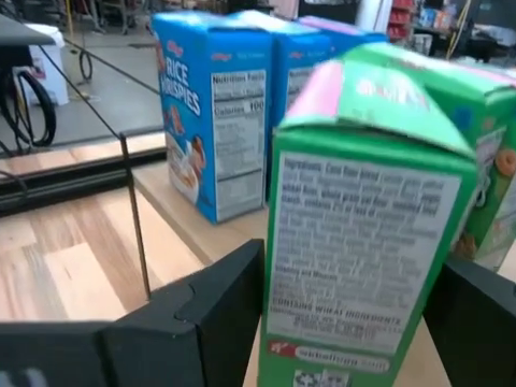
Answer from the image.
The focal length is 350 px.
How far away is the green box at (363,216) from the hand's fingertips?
~3.0 centimeters
